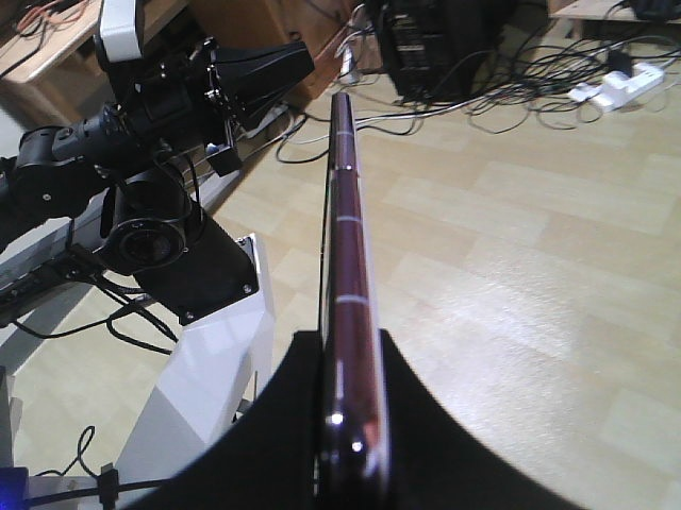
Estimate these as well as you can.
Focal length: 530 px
The surface at <63, 482> lies at roughly 480 millimeters from the camera.
Of the surface at <310, 216> and the surface at <579, 352>, the one farther from the camera is the surface at <310, 216>.
Measured in 3D, the distance from the surface at <64, 478> to the surface at <63, 482> is 4 millimeters.
Between the surface at <499, 389> and the surface at <297, 221>, the one more in the foreground is the surface at <499, 389>.
The nearer to the camera, of the surface at <64, 478> and the surface at <249, 469>, is the surface at <249, 469>.
The straight-line distance between the surface at <499, 389> and the surface at <310, 216> is 819 millimeters.
Taking depth into account, the surface at <249, 469> and the surface at <579, 352> are 1230 millimeters apart.
